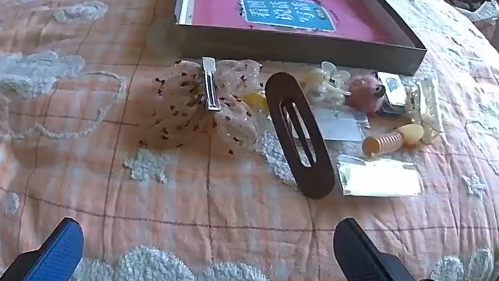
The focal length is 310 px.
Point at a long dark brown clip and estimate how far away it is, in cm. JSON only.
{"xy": [290, 112], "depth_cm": 24.4}
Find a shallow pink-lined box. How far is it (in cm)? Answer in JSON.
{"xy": [235, 8], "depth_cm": 38.6}
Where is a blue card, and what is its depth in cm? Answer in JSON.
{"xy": [271, 11], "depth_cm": 37.9}
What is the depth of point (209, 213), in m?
0.21
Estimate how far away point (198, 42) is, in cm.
30.1
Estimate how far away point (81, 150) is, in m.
0.24
